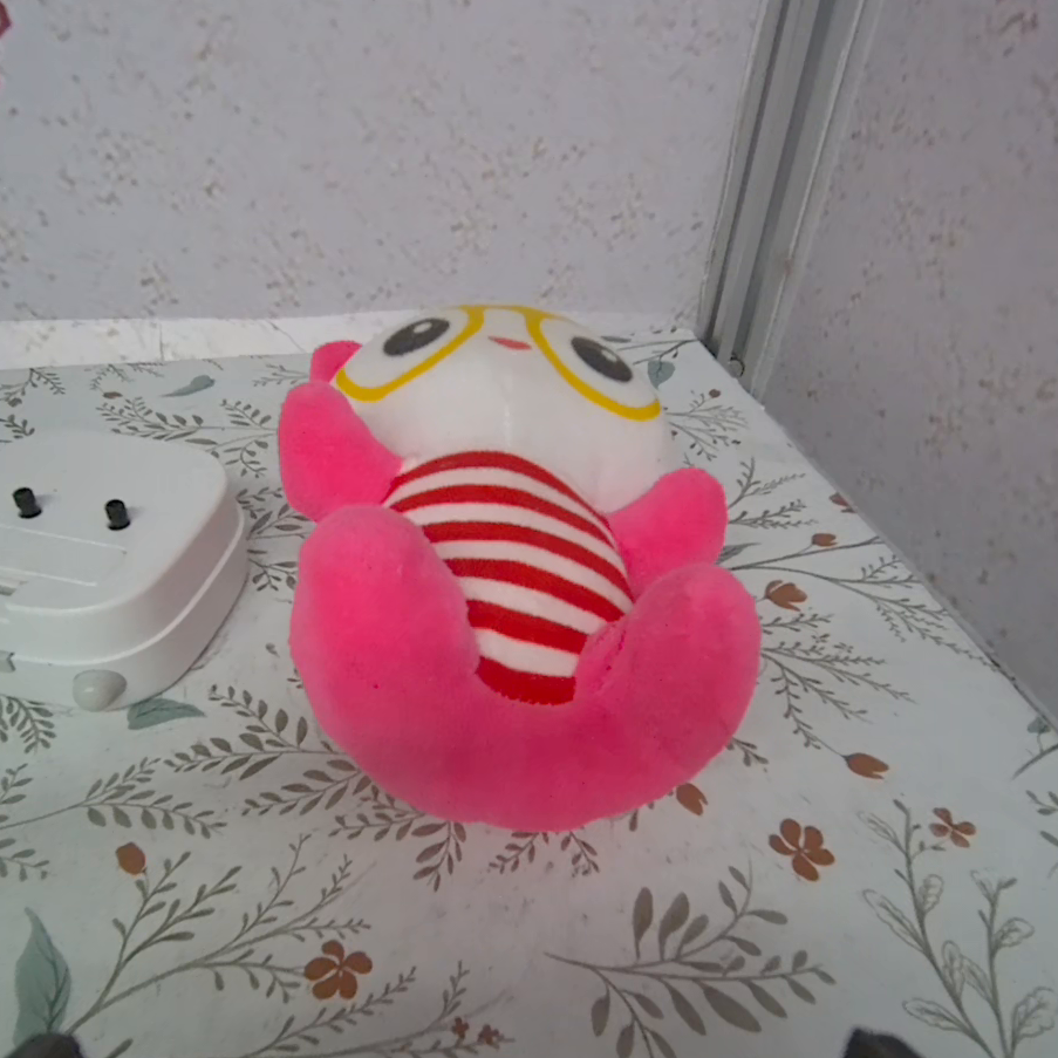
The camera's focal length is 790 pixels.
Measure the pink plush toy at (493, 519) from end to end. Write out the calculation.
Real size ≈ 15.5 cm
Opposite edges: (436, 311), (576, 824)
Apparent size = √((576 - 436)² + (824 - 311)²) = 532 px
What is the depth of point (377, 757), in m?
0.180
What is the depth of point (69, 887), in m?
0.202
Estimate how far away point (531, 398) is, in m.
0.230
